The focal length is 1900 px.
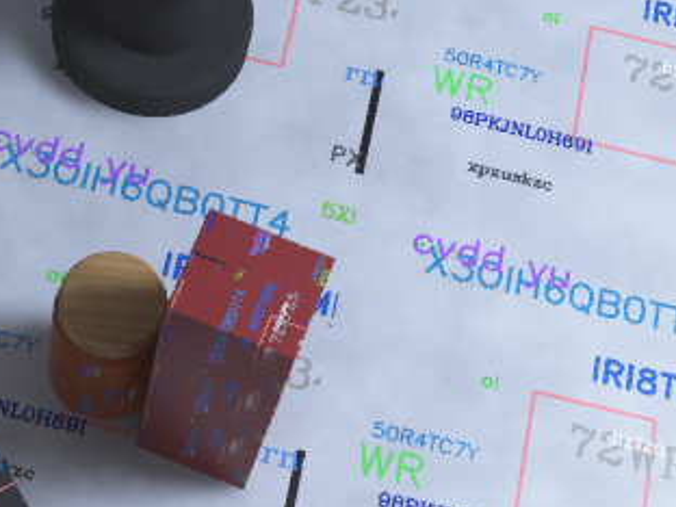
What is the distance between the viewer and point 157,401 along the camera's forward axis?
43.36 inches

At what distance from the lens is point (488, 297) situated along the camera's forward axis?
1.263 m

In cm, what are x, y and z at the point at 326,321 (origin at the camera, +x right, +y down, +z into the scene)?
(-0.8, 4.4, 123.5)

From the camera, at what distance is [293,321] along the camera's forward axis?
3.279 ft

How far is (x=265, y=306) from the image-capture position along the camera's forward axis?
1.000 meters

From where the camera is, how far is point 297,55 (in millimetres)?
1322

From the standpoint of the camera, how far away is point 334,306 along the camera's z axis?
1.241m

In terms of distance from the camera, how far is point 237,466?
3.752 ft

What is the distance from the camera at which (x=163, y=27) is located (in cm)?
123.0

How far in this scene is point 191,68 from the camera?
1.261 metres

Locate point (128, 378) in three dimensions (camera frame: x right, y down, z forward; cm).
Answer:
(-12.4, 7.4, 111.8)
